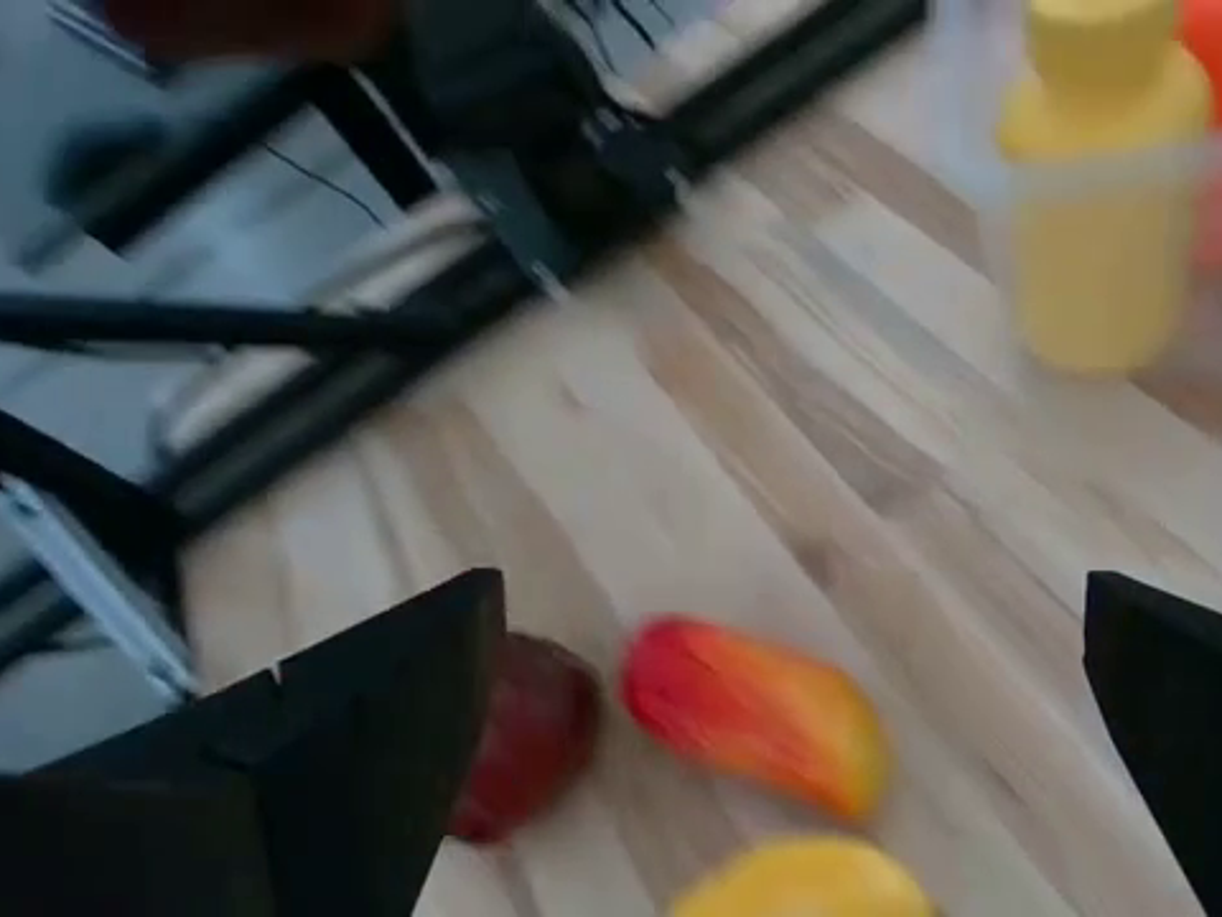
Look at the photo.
### The yellow fruit @ (x=808, y=877) is the target. Which way does the dark red fruit @ (x=543, y=724) have to move in the image to reach it, right or left?
right

### Which direction, right or left, gets the dark red fruit @ (x=543, y=724) over to the orange oblong fruit @ (x=752, y=709)?
right

### Relative to the orange oblong fruit @ (x=752, y=709), is the yellow fruit @ (x=808, y=877) up or down in the image?
down

### Using the dark red fruit @ (x=543, y=724) as the origin, is the yellow fruit @ (x=808, y=877) up or down along the image's vertical axis?
down

### is the orange oblong fruit @ (x=752, y=709) more than 5 inches across
(Y/N)
N

